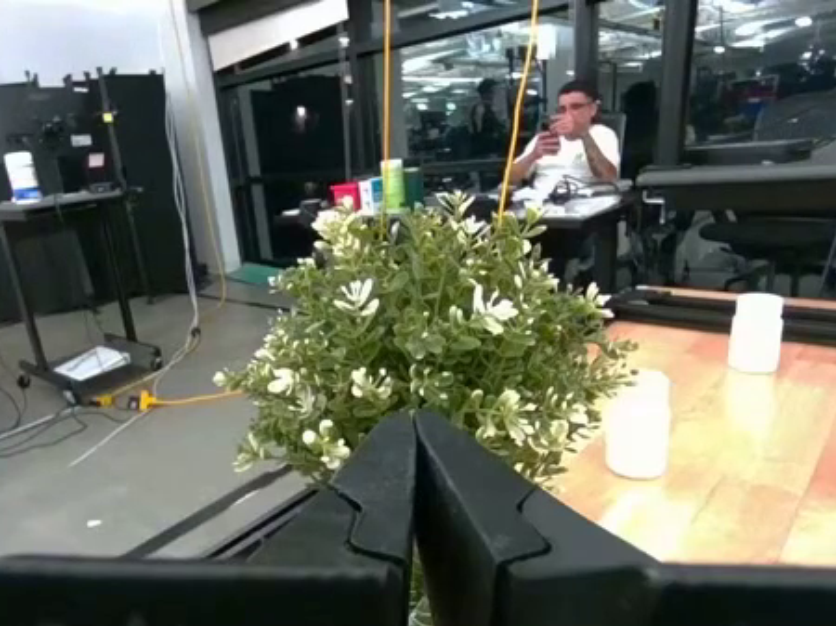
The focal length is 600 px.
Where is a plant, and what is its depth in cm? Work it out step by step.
Position in the image: (435, 324)
Edges: (269, 335), (610, 340)
Size in pixels = √((610 - 269)² + (340 - 335)²) = 341 px
True size ≈ 15.9 cm
Distance from the camera = focal length × true size / size in pixels = 600 × 15.9 / 341 = 28.0 cm
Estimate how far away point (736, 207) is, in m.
0.99
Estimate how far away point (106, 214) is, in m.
3.33
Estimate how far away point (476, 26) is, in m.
3.45
